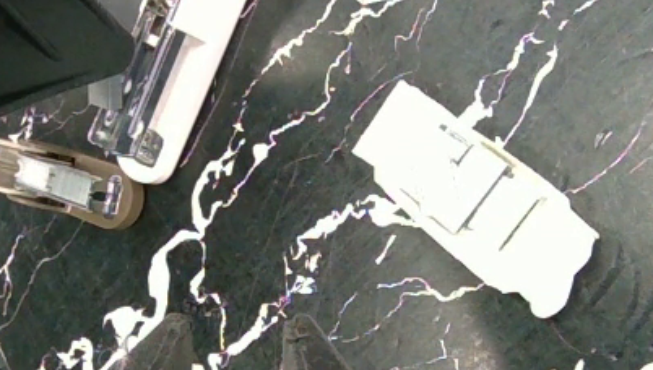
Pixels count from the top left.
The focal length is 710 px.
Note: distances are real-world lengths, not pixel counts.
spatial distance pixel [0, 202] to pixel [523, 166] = 26.0 cm
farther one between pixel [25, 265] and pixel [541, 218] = pixel [25, 265]
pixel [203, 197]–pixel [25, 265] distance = 11.6 cm
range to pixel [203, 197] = 27.9 cm
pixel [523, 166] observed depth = 21.3 cm
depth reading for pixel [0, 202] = 34.5 cm
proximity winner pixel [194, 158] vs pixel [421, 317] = pixel [421, 317]
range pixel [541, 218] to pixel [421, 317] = 5.0 cm
